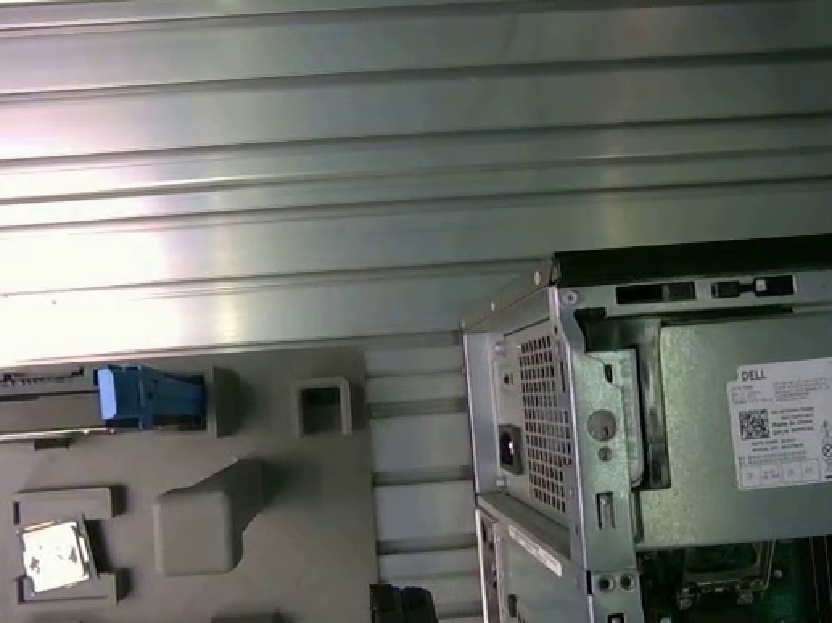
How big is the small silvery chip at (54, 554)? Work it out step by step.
True size ≈ 3.5 cm
Endpoints: (23, 561), (88, 548)
Size in the image = √((88 - 23)² + (561 - 548)²) = 66 px
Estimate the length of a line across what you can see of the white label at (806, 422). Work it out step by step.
True size ≈ 4.2 cm
Endpoints: (801, 360), (812, 482)
Size in the image = √((812 - 801)² + (482 - 360)²) = 122 px
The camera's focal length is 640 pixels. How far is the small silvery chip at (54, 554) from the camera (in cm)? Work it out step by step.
Depth = focal length × true size / size in the image = 640 × 3.5 / 66 = 33.9 cm
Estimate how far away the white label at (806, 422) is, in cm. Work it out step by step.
Depth = focal length × true size / size in the image = 640 × 4.2 / 122 = 22.0 cm
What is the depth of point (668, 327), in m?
0.217
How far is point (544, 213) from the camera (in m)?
0.380
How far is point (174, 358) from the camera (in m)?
0.367
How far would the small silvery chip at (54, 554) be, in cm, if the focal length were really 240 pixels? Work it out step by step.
Depth = focal length × true size / size in the image = 240 × 3.5 / 66 = 12.7 cm
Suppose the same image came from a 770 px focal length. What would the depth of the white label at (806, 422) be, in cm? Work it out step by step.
Depth = focal length × true size / size in the image = 770 × 4.2 / 122 = 26.5 cm
